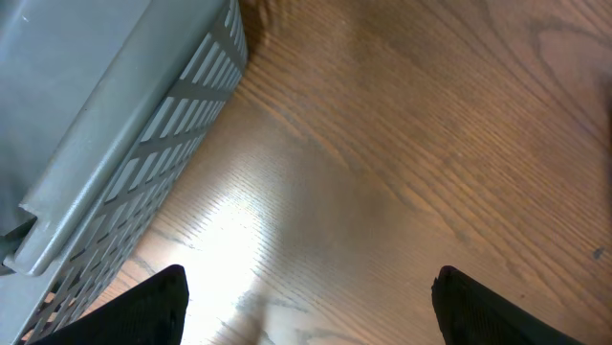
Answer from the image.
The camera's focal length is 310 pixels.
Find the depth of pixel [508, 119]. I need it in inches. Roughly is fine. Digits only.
15
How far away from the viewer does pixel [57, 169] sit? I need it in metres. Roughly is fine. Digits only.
0.11
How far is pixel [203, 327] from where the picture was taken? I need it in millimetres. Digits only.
406
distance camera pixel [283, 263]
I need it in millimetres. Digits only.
393
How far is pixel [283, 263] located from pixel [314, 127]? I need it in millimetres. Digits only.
173
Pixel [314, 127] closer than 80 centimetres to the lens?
Yes.
